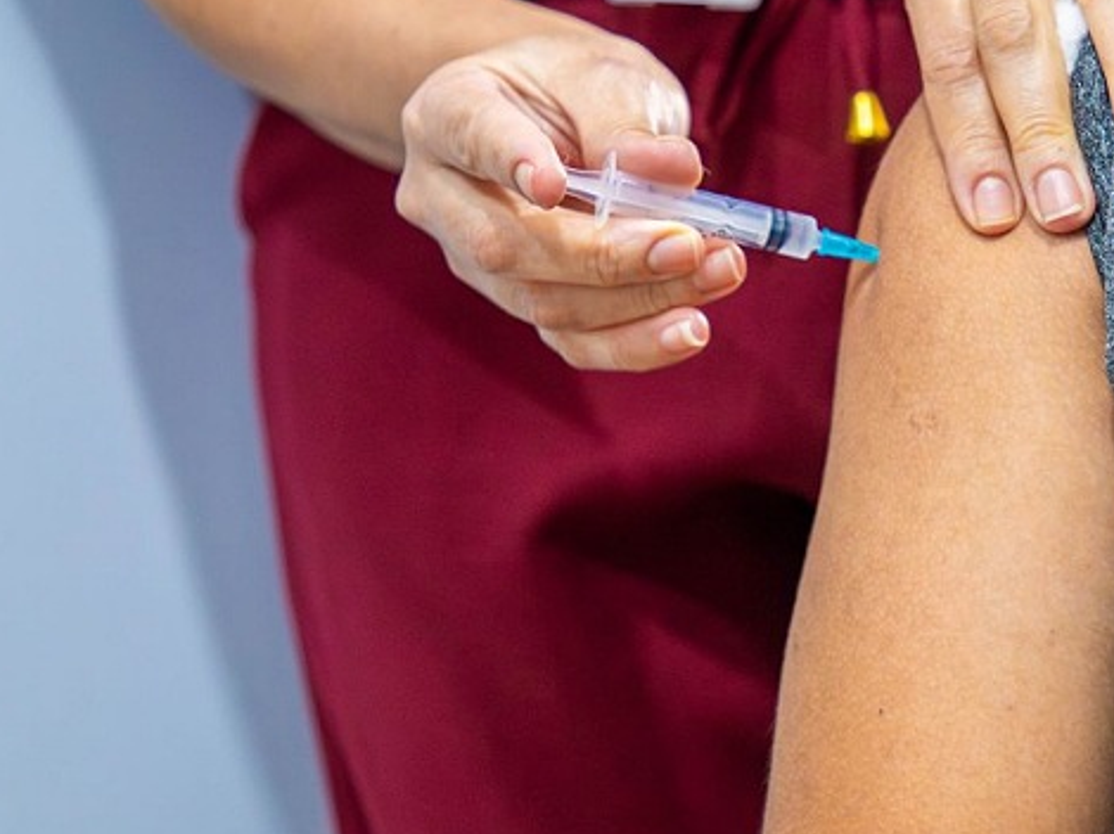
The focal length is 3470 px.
**I'd like to know the width of the syringe at (712, 214). Use mm. Leave out the unit.**
14

